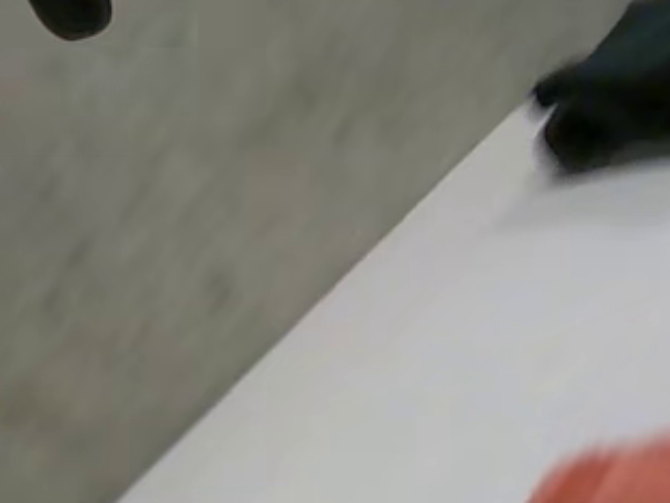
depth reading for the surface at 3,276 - 643 mm
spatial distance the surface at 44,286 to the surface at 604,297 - 416 mm
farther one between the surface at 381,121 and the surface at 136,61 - The surface at 381,121
